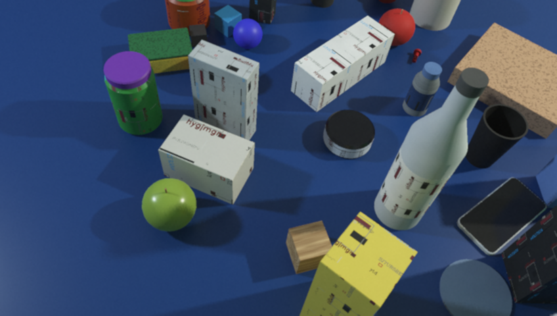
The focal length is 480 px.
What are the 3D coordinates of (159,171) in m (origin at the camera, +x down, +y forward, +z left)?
(0.022, 0.770, 0.193)

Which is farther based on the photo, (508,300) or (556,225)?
(508,300)

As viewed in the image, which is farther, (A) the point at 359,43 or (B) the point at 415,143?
(A) the point at 359,43

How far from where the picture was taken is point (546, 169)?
0.788m

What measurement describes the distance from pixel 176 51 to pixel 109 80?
19.2 cm

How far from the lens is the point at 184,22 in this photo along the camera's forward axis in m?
0.918

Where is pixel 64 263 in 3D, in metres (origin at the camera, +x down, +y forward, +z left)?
(0.149, 0.675, 0.304)

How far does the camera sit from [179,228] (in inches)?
27.02

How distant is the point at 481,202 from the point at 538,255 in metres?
0.146

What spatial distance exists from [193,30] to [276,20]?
7.23 inches

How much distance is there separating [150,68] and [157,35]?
193mm

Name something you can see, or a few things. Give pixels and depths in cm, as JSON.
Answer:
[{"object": "coaster", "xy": [474, 290], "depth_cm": 69.1}, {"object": "jar", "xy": [133, 92], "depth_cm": 71.7}, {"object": "bottle", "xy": [429, 155], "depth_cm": 58.7}, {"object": "phone", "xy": [501, 216], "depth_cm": 76.0}]

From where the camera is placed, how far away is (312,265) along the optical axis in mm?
680

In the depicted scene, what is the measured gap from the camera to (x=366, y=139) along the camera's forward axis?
0.792m

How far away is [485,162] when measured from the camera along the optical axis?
80.2 centimetres

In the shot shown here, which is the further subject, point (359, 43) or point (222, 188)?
point (359, 43)

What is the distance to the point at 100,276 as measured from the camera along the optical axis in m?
0.668

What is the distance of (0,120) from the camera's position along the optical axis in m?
0.803
